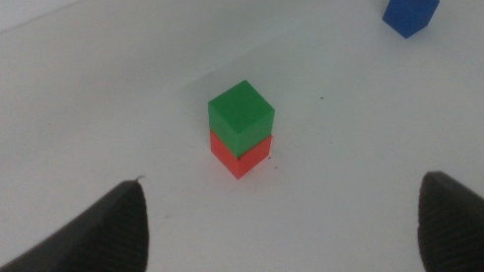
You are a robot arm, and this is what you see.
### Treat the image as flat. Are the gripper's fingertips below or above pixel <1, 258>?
above

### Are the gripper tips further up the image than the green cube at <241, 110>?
no

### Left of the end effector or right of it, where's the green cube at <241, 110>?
left

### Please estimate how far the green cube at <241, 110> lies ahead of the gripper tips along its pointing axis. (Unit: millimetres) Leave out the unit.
313

